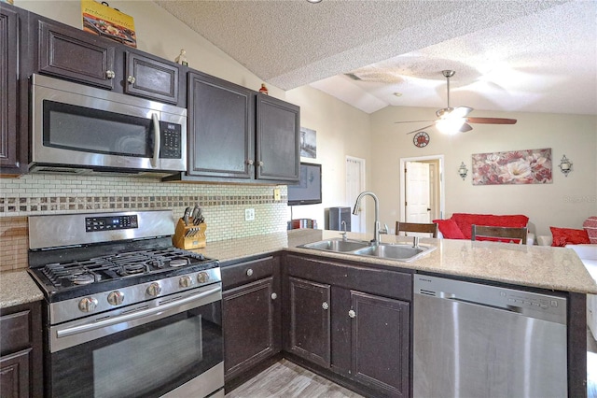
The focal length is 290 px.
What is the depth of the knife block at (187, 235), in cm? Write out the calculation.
Edges: (172, 236), (206, 236)
Actual size ≈ 24.1 cm
Size in the image = 206 - 172 = 34 px
Distance = focal length × actual size / size in the image = 290 × 24.1 / 34 = 205.6 cm
